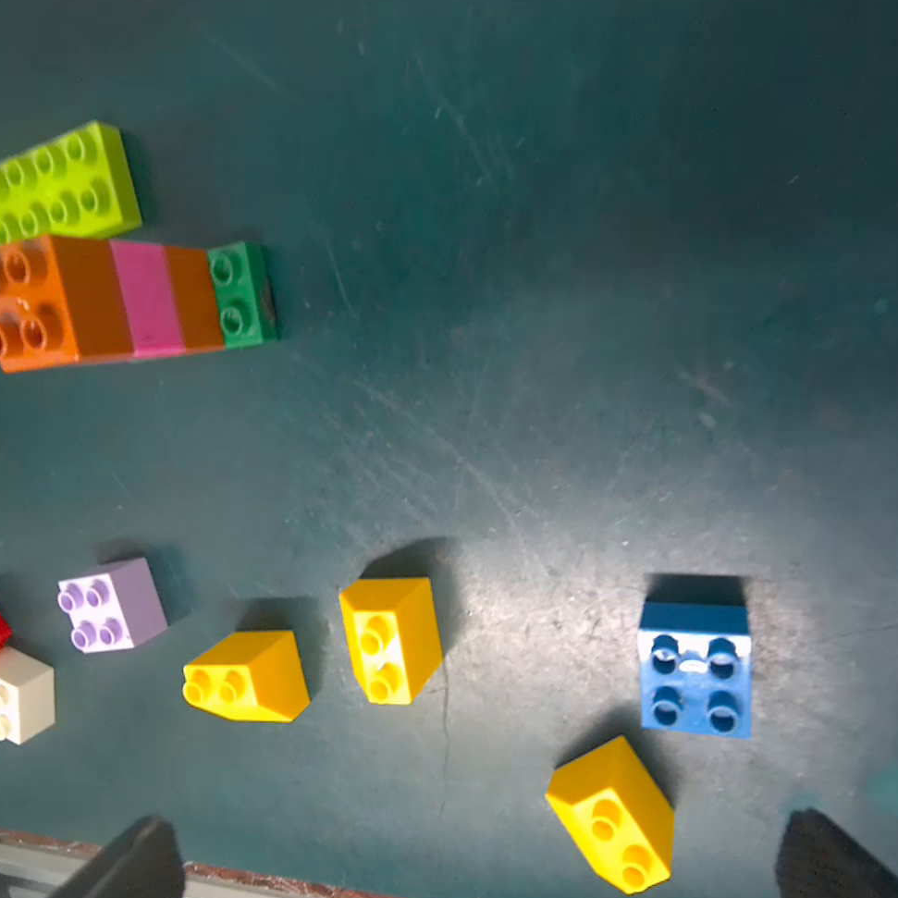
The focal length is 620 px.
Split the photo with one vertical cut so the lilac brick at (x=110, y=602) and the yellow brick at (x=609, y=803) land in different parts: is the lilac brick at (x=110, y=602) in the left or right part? left
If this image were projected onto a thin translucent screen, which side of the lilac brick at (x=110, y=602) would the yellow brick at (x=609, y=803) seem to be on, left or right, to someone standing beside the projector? right
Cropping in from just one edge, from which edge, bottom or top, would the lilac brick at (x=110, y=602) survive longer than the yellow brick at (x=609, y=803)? bottom
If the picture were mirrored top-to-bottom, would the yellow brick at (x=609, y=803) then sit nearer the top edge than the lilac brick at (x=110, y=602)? yes
